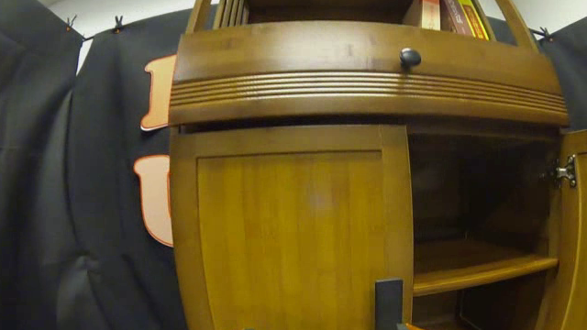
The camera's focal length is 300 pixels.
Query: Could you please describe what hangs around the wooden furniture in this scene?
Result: Dark fabric hangs behind and beside the wooden furniture, with a pale wall visible above it.
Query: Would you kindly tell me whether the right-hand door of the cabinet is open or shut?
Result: The right-hand door is open.
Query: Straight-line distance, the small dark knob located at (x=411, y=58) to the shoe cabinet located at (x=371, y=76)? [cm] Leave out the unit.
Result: 5.7
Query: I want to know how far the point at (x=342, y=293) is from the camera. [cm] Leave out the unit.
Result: 30.0
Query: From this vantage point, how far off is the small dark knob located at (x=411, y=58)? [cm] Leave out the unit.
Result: 30.8
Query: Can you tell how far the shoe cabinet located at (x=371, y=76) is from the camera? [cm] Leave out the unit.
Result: 31.8
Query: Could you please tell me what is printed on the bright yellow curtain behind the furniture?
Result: The curtain-like fabric behind the furniture is actually black rather than yellow, and pale orange cut-out shapes are visible against it.
